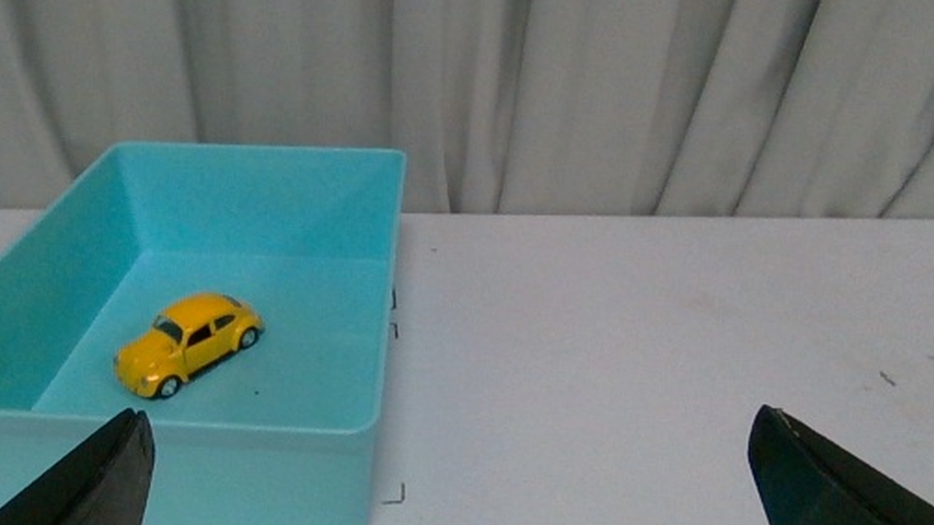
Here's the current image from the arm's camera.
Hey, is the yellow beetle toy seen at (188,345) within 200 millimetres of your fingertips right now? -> No.
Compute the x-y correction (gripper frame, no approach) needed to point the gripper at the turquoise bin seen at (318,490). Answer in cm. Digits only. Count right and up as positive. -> -3.4, -19.5
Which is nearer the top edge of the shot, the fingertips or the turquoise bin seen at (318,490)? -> The fingertips.
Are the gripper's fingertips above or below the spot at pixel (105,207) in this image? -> Below.
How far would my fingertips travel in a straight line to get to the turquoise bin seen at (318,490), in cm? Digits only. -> 25.8
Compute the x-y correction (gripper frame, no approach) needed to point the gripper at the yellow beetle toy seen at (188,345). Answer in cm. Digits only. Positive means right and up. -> -12.4, -21.1
